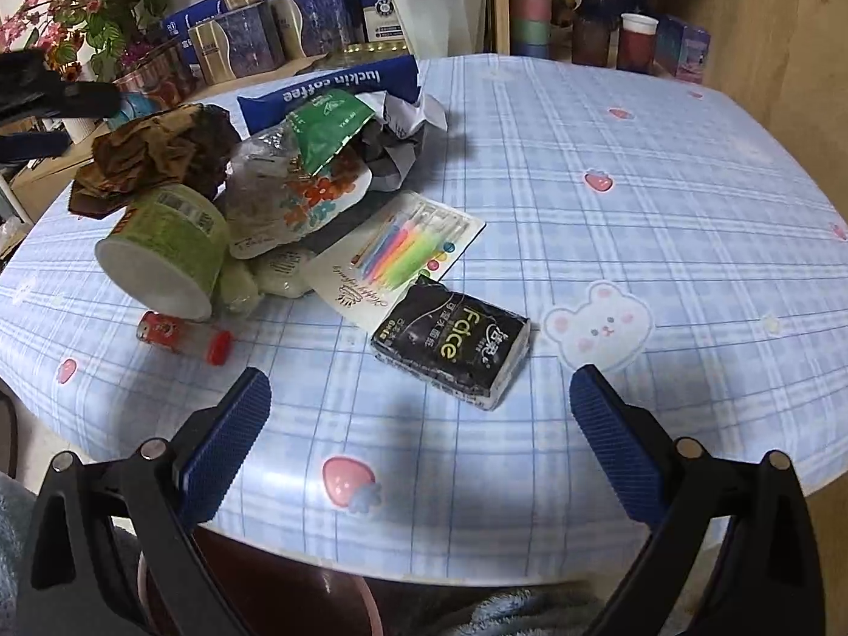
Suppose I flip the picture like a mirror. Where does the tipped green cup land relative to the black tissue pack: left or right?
right
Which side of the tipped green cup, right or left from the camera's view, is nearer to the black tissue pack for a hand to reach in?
right
